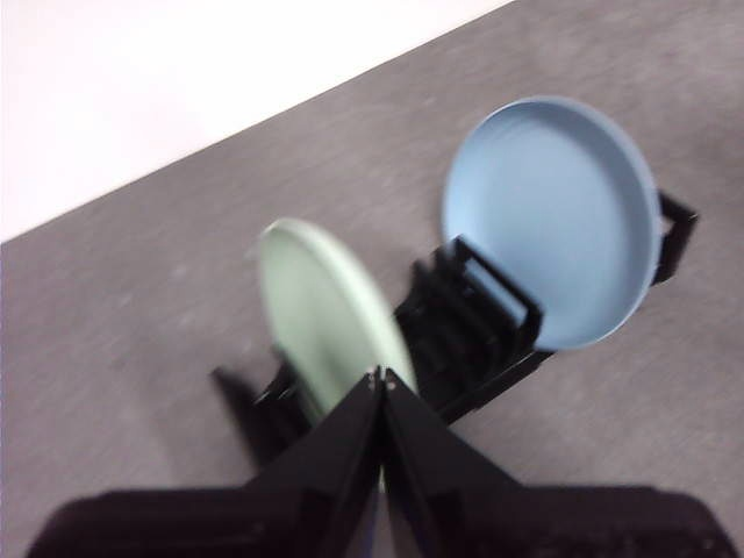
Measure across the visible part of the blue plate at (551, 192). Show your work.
Actual size ~ 19.6 cm
Edge pixels: (483, 122), (637, 306)
Size in pixels = sqrt((637 - 483)**2 + (306 - 122)**2) = 240 px
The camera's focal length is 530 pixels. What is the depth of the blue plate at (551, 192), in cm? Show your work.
Distance from the camera = focal length * actual size / size in pixels = 530 * 19.6 / 240 = 43.3 cm
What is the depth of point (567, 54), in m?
0.728
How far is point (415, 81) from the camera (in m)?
0.743
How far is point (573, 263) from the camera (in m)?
0.437
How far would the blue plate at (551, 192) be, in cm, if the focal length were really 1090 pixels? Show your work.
Distance from the camera = focal length * actual size / size in pixels = 1090 * 19.6 / 240 = 89.0 cm
